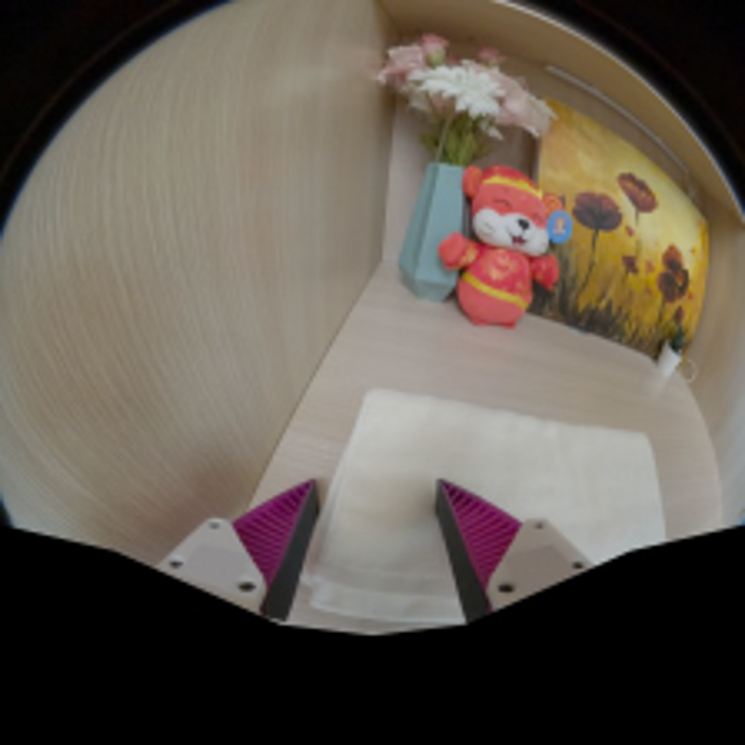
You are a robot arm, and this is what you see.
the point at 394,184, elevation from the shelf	0.146m.
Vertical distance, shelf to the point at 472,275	0.066m.
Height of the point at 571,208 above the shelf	0.189m.
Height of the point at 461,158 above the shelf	0.210m.
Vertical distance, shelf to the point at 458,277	0.051m.
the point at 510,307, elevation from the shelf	0.041m.
